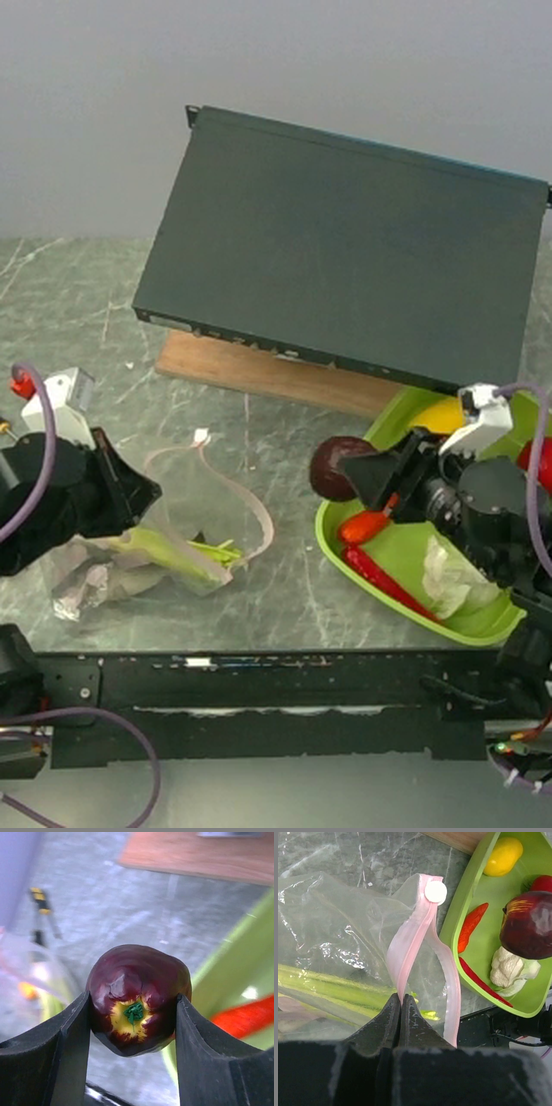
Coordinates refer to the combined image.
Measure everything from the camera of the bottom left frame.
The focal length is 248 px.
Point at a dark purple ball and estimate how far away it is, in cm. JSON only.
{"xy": [138, 997], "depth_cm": 12.6}
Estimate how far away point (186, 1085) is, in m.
0.09
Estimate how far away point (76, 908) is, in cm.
57.1
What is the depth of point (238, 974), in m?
0.29
